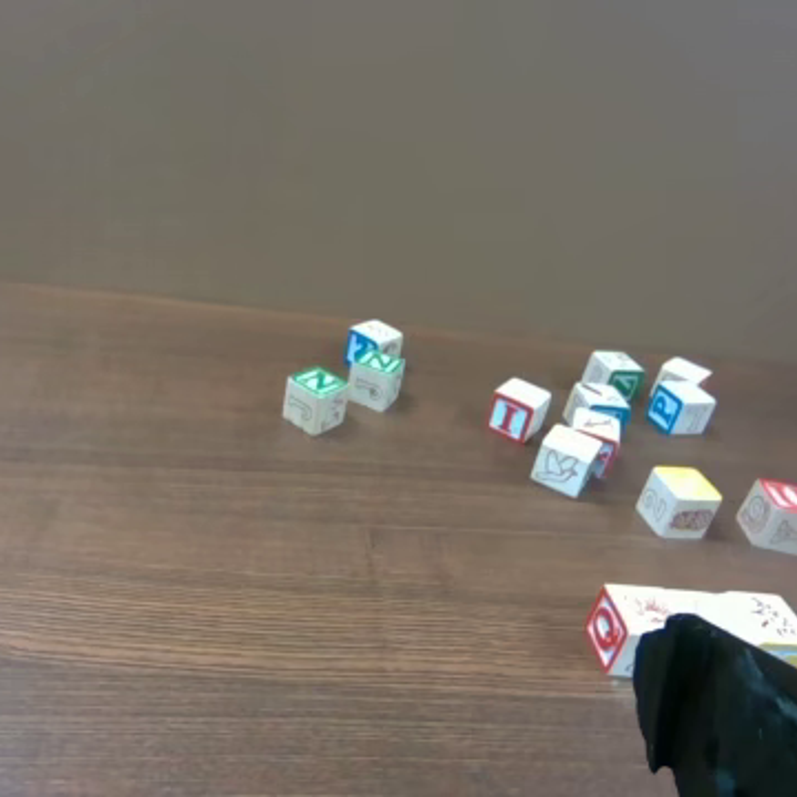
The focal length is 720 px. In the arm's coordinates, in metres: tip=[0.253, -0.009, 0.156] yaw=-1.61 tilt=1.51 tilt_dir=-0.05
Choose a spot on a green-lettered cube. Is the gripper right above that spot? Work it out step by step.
Green-lettered cube: at (315, 399)
Spot straight below the gripper: below the picture
Error right in the picture: about 0.022 m
Error up in the picture: about 0.324 m
Picture right, in the arm's axes = (cos(yaw), sin(yaw)) = (cos(-1.61), sin(-1.61)) = (-0.039, -0.999)
Picture up, in the arm's axes = (-sin(yaw), cos(yaw)) = (0.999, -0.039)
Move = error right * picture right + error up * picture up = 0.022 * (-0.039, -0.999) + 0.324 * (0.999, -0.039) = (0.323, -0.035) m
Target = tip + move = (0.253, -0.009) + (0.323, -0.035) = (0.576, -0.044) m
Length of the move = sqrt(0.323^2 + (-0.035)^2) = 0.325 m
Lined up (within 0.02 m)? 0.325 >= 0.02, so no
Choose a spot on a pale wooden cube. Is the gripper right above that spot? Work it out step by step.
Pale wooden cube: at (782, 516)
Spot straight below the gripper: below the picture
Error right in the picture: about 0.293 m
Error up in the picture: about 0.258 m
Picture right, in the arm's axes = (cos(yaw), sin(yaw)) = (cos(-1.61), sin(-1.61)) = (-0.039, -0.999)
Picture up, in the arm's axes = (-sin(yaw), cos(yaw)) = (0.999, -0.039)
Move = error right * picture right + error up * picture up = 0.293 * (-0.039, -0.999) + 0.258 * (0.999, -0.039) = (0.246, -0.303) m
Target = tip + move = (0.253, -0.009) + (0.246, -0.303) = (0.499, -0.312) m
Length of the move = sqrt(0.246^2 + (-0.303)^2) = 0.390 m
Lined up (within 0.02 m)? 0.390 >= 0.02, so no
